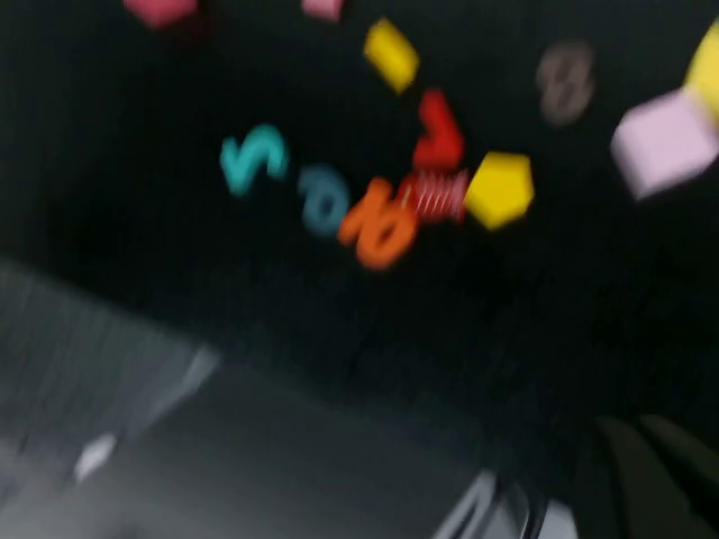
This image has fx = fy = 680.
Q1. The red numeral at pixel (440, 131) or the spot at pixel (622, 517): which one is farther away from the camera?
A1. red numeral at pixel (440, 131)

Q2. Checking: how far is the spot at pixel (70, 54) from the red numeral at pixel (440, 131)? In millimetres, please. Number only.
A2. 259

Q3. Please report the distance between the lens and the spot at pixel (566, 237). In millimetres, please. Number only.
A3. 365

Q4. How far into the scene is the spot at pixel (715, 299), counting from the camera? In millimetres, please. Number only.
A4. 344

